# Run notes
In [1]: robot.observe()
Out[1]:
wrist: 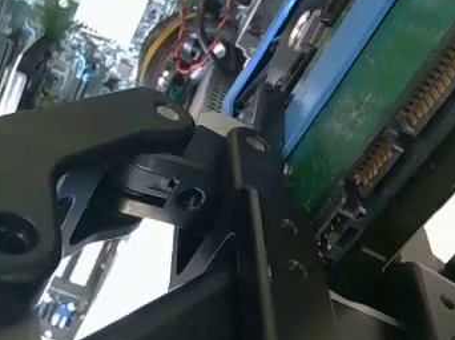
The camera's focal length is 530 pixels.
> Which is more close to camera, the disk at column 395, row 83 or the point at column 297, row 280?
The point at column 297, row 280.
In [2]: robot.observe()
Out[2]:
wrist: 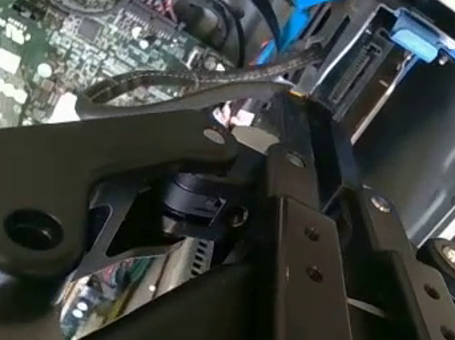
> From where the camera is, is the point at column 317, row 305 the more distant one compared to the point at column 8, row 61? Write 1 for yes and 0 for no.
0
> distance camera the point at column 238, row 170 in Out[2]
11.8 cm.
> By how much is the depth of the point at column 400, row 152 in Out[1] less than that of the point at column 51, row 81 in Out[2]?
24.1 cm.
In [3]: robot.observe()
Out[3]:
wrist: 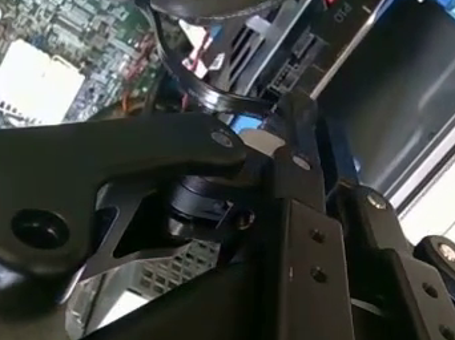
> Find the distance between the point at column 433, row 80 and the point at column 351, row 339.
17.3 cm.
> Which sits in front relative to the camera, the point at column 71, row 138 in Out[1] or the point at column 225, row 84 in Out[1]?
The point at column 71, row 138 in Out[1].
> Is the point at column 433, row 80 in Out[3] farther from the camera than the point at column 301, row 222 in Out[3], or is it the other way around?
The point at column 433, row 80 in Out[3].
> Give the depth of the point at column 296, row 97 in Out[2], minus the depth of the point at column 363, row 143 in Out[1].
5.8 cm.
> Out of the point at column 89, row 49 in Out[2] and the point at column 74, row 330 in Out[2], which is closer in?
The point at column 89, row 49 in Out[2].
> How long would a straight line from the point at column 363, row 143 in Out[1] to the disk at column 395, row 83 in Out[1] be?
1.4 cm.
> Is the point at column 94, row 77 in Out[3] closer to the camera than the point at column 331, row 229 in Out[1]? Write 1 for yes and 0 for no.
0
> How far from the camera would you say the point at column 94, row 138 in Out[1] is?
9.5 cm.
